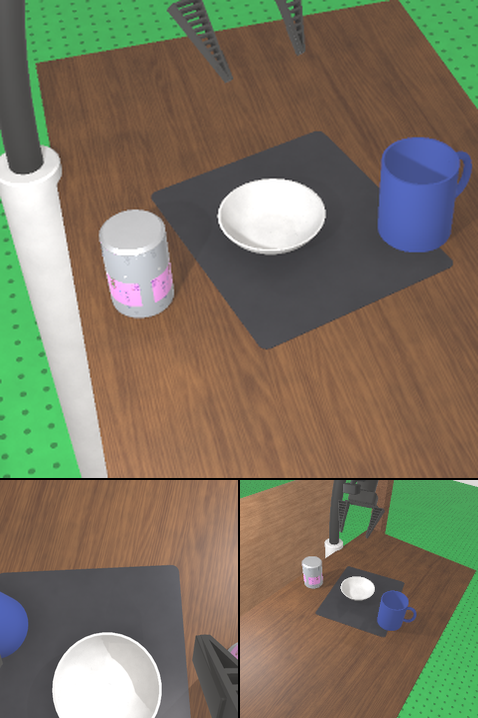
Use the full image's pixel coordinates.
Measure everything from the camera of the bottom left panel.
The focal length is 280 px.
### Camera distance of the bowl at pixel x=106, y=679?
Roughly 15 inches from the viewpoint.

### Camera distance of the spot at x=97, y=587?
Roughly 16 inches from the viewpoint.

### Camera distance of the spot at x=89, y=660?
Roughly 15 inches from the viewpoint.

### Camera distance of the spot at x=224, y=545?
Roughly 16 inches from the viewpoint.

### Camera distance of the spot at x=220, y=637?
Roughly 15 inches from the viewpoint.

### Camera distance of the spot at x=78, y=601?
Roughly 16 inches from the viewpoint.

